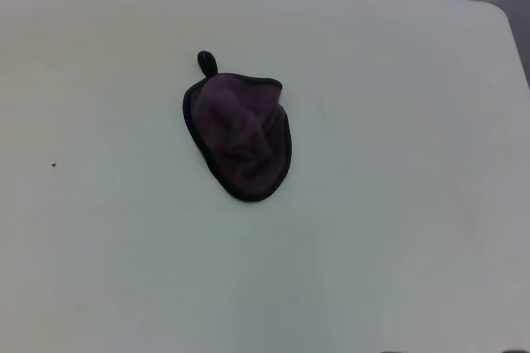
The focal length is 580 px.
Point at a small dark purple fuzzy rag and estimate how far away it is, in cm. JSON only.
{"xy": [235, 120], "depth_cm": 59.2}
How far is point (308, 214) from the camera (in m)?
0.575
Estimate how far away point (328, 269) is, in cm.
54.3
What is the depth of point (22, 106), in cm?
62.3
